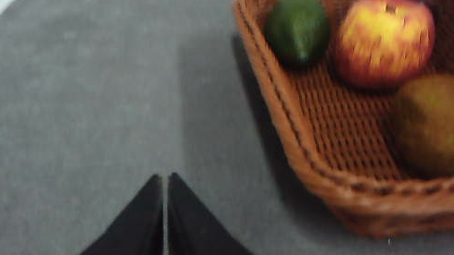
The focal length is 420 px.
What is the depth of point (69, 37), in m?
0.534
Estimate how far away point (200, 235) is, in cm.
8.6
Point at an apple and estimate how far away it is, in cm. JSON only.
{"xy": [385, 42], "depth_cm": 30.4}
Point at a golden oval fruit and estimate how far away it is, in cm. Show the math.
Location: (425, 125)
Edges: (420, 77), (420, 171)
Size in the image = 171 - 77 = 94 px
Actual size ≈ 5.9 cm
Depth = focal length × actual size / size in the image = 420 × 5.9 / 94 = 26.4 cm
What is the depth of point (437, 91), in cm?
25.1
